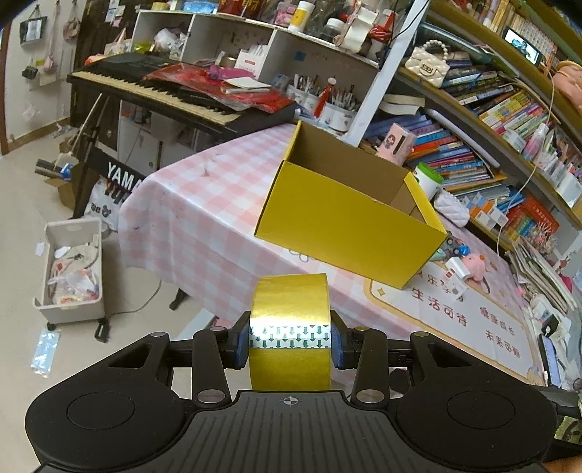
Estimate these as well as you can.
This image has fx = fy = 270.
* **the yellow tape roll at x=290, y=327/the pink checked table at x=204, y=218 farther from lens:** the pink checked table
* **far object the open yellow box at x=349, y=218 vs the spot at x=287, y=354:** the open yellow box at x=349, y=218
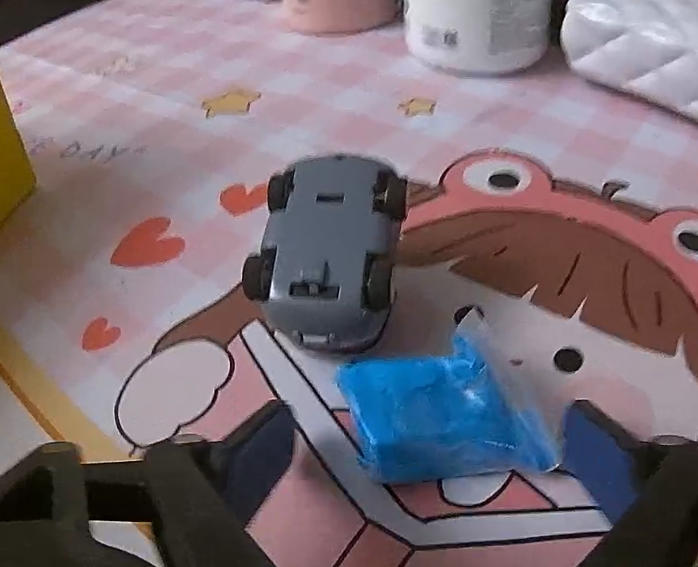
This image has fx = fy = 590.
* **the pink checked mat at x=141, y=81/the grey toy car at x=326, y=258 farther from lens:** the pink checked mat
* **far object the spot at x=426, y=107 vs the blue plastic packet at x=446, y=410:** the spot at x=426, y=107
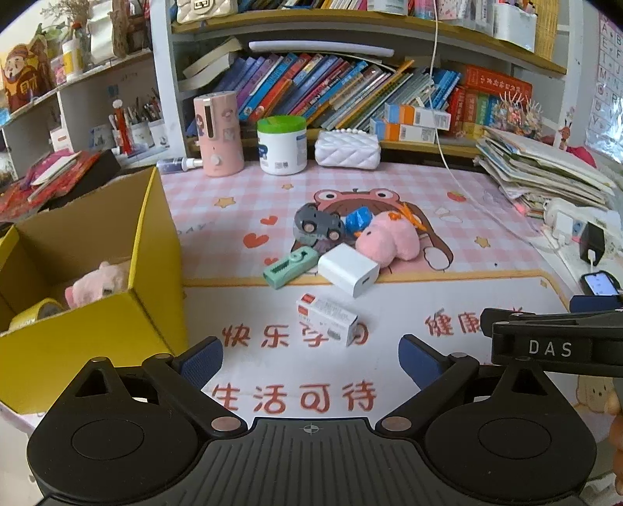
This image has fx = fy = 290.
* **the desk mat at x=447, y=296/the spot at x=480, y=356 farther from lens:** the desk mat at x=447, y=296
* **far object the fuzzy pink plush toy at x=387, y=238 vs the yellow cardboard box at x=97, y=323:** the fuzzy pink plush toy
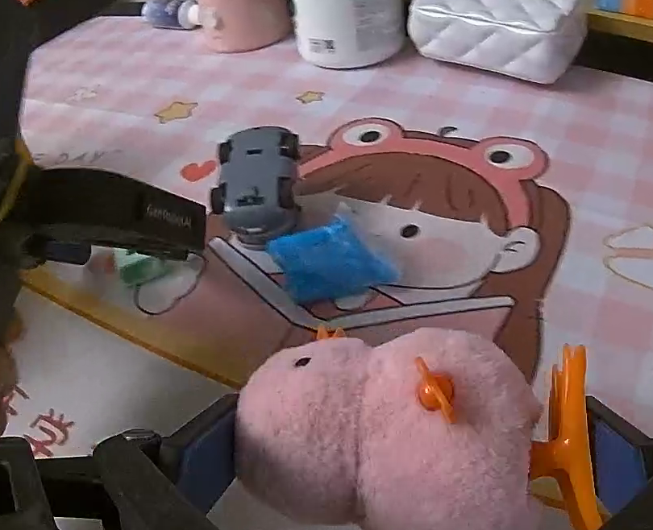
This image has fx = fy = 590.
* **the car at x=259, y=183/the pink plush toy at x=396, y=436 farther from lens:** the car
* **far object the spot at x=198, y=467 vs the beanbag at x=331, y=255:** the beanbag at x=331, y=255
